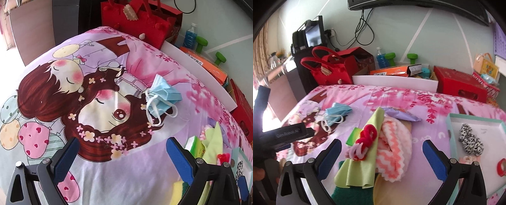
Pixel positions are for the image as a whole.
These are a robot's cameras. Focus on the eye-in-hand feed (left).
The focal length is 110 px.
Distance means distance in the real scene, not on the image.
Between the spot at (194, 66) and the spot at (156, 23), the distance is 21 cm.
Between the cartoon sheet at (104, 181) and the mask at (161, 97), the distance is 16 cm.
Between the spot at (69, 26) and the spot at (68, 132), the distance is 54 cm.
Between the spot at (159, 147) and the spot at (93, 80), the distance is 17 cm.
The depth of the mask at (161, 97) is 18 cm.
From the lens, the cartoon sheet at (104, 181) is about 12 cm away.
